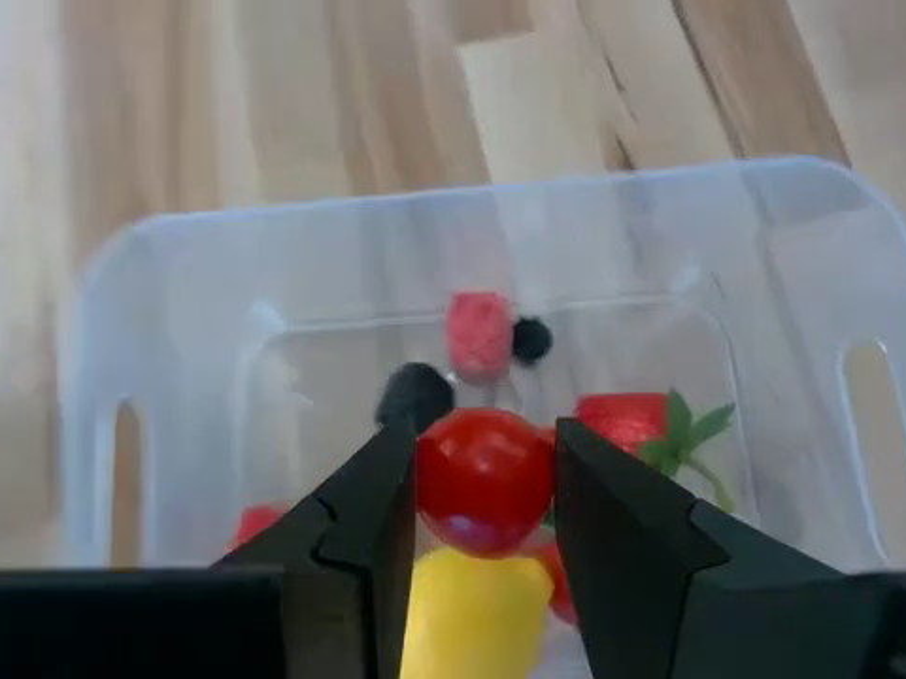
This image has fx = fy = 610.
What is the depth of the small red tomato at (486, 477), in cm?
10.0
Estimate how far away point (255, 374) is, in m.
0.212
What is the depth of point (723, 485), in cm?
19.5
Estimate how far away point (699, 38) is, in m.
0.229
